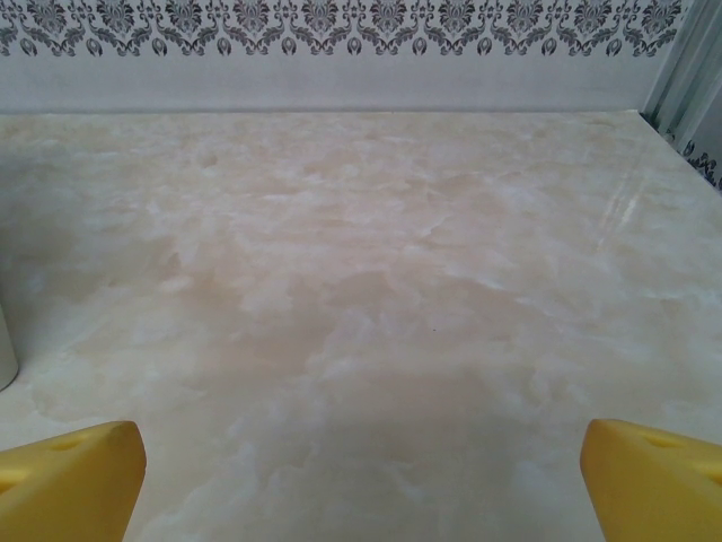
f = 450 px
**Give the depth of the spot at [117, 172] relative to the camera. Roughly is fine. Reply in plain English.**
I'd estimate 33 cm.

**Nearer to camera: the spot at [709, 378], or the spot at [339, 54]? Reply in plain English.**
I'd say the spot at [709, 378].

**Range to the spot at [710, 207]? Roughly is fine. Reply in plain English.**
30 cm.

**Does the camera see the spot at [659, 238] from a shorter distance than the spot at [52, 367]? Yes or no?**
no

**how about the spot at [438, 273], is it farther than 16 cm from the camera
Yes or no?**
yes

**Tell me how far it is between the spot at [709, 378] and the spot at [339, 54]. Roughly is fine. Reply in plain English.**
37 cm

